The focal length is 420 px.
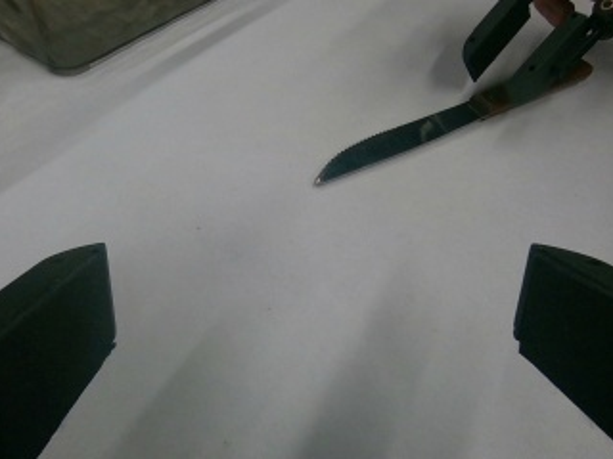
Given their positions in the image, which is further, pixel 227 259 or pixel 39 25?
pixel 39 25

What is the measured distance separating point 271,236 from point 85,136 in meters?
0.090

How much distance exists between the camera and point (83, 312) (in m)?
0.072

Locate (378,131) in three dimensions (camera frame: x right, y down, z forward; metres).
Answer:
(0.035, -0.048, 0.206)

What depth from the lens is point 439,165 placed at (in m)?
0.200

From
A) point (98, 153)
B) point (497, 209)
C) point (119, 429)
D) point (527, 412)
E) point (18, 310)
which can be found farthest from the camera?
point (497, 209)

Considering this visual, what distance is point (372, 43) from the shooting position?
259 mm

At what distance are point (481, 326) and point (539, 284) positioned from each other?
8.2 centimetres

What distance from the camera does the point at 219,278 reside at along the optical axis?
0.141 meters

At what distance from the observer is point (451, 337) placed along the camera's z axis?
0.146 meters

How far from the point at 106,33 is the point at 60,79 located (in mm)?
31

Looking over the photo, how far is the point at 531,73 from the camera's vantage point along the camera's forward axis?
0.669ft

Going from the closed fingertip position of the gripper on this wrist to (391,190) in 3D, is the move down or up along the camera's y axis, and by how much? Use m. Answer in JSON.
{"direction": "up", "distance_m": 0.024}

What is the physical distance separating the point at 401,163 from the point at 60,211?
144 mm

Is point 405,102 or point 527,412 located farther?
point 405,102

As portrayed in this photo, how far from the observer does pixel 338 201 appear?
17.3 centimetres

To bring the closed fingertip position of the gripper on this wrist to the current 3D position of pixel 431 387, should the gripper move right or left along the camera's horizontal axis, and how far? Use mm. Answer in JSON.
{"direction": "right", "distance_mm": 38}

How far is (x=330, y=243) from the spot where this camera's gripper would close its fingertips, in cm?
4.6

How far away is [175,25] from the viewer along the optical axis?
8.97 inches

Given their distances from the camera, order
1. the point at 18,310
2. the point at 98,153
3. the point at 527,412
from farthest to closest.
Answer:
the point at 98,153, the point at 527,412, the point at 18,310

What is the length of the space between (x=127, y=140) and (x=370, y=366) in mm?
131

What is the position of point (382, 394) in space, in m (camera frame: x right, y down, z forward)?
(0.023, 0.051, 0.129)

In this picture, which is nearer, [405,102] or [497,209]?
[497,209]

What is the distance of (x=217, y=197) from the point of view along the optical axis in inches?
6.36

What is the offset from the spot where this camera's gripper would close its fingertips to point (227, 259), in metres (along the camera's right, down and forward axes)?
(-0.029, 0.003, 0.032)

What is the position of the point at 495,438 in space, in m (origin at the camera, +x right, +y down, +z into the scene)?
(0.056, 0.063, 0.128)
